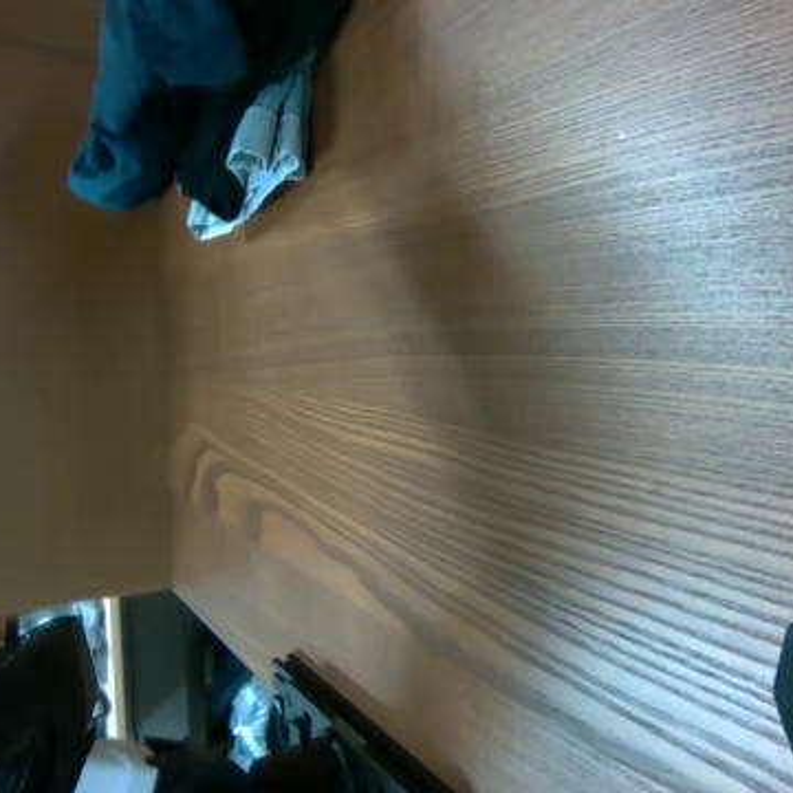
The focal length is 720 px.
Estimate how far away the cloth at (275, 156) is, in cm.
50.9
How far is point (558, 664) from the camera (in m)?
0.358
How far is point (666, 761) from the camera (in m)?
0.306
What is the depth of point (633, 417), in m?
0.310
